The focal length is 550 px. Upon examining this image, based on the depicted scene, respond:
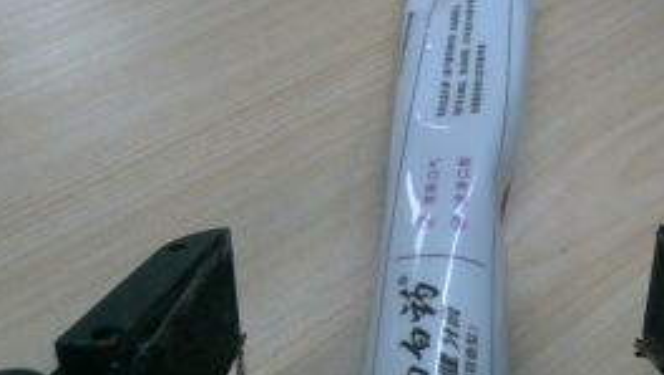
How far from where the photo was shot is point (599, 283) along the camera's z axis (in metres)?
0.129

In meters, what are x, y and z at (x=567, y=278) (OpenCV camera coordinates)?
(0.059, 0.023, 0.131)

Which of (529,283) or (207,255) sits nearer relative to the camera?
(207,255)

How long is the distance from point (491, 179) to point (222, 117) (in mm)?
84

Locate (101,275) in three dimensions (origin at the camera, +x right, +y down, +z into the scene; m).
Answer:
(-0.055, 0.022, 0.138)

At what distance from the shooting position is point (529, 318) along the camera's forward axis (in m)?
0.125

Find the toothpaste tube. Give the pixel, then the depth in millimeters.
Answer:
[446,255], 106 millimeters

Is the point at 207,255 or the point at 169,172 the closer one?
the point at 207,255

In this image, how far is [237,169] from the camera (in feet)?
0.508

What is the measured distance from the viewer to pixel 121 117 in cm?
16.7

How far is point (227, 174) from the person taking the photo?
154 millimetres

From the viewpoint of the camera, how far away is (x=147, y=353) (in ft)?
0.219

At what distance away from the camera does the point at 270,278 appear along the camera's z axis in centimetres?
13.6

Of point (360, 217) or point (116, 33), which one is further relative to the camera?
point (116, 33)

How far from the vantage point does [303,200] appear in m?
0.148

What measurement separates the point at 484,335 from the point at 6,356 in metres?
0.105

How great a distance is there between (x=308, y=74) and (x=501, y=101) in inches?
2.63

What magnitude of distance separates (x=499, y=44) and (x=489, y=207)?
5.6cm
